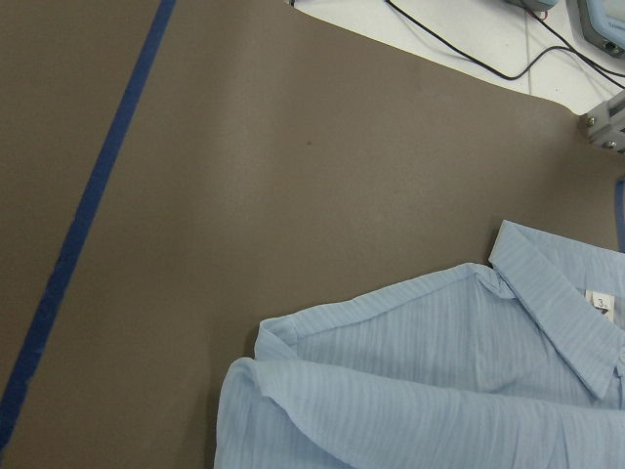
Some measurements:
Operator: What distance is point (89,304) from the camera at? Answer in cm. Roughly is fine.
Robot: 24 cm.
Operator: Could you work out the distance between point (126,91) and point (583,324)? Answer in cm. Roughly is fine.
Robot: 36 cm.
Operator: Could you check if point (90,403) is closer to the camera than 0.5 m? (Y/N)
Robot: Y.
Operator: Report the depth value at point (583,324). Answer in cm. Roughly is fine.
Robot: 33 cm.
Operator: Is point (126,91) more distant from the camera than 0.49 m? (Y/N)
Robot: N.
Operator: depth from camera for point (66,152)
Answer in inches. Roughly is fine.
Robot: 10 in.
